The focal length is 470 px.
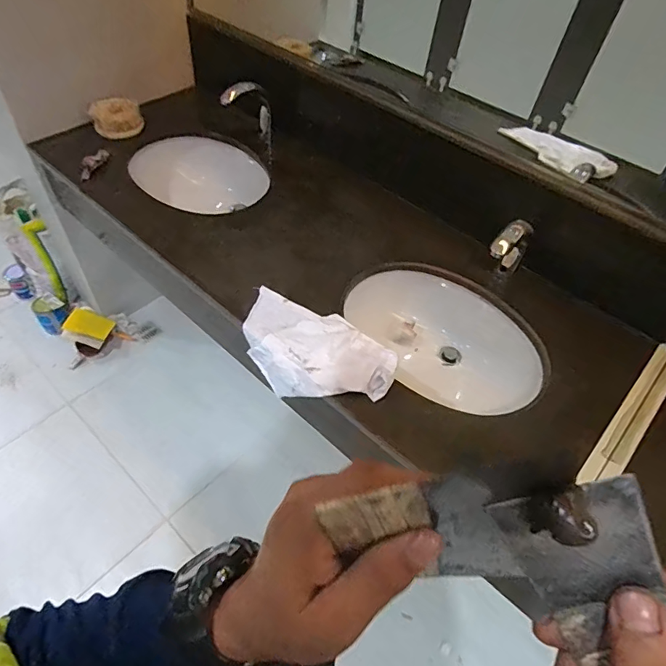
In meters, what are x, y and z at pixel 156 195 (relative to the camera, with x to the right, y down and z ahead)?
(-0.532, -0.414, 1.391)

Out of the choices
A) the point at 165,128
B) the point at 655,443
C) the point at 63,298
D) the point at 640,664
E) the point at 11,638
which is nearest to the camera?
the point at 640,664

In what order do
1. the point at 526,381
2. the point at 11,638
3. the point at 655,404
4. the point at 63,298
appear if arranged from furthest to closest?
1. the point at 63,298
2. the point at 526,381
3. the point at 655,404
4. the point at 11,638

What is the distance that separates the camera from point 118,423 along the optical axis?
5.810 feet

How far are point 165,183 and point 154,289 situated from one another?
0.657 metres

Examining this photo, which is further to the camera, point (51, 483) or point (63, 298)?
point (63, 298)

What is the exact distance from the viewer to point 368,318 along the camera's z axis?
116.6 cm

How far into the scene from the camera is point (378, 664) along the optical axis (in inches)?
51.67

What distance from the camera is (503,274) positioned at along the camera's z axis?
3.509ft

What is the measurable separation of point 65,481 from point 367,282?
1303mm

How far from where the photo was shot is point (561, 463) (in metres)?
0.823

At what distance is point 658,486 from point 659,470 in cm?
4.0

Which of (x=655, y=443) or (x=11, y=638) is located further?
(x=655, y=443)

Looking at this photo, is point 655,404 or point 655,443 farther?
point 655,443

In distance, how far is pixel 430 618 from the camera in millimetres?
1369

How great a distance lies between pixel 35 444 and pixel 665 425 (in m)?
1.927

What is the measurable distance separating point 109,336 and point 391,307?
126.7 cm

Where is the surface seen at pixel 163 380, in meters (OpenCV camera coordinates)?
(-0.698, 0.198, 1.880)

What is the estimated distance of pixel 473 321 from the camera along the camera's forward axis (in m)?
1.137

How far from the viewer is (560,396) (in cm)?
93.0

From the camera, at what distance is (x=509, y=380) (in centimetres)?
112.6

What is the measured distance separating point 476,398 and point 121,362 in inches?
55.02

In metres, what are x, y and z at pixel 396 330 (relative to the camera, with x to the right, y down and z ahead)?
(0.155, -0.004, 1.171)
